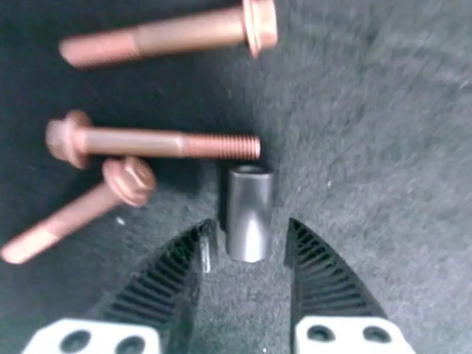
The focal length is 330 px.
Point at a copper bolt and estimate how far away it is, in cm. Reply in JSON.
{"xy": [249, 23], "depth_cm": 11.4}
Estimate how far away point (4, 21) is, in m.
0.126
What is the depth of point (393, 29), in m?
0.121
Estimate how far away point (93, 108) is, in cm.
13.3
